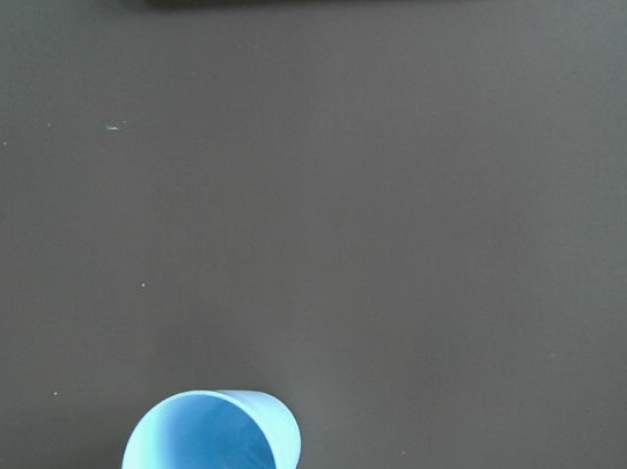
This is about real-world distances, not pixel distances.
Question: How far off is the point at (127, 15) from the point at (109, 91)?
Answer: The straight-line distance between the point at (109, 91) and the point at (127, 15) is 5.8 cm.

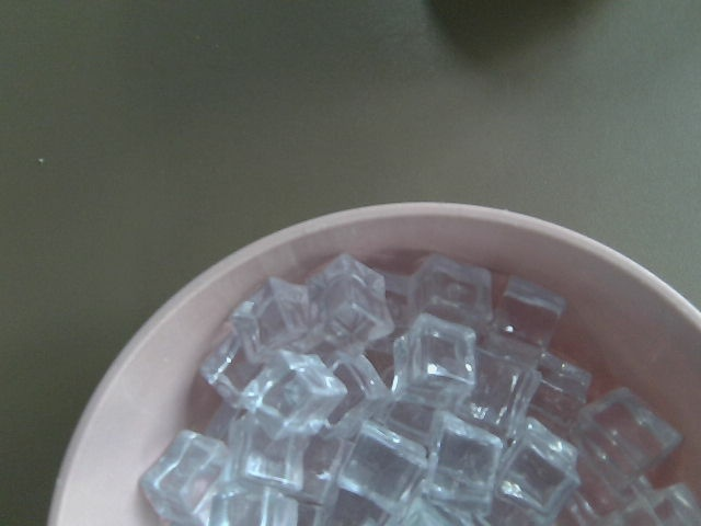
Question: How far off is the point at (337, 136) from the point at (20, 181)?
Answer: The straight-line distance between the point at (20, 181) and the point at (337, 136) is 15.1 cm.

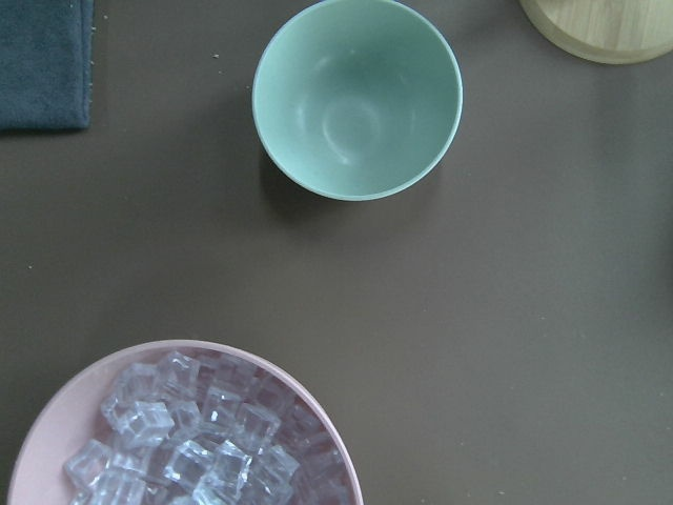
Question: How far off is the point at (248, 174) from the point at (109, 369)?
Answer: The straight-line distance between the point at (109, 369) and the point at (248, 174) is 16.8 cm.

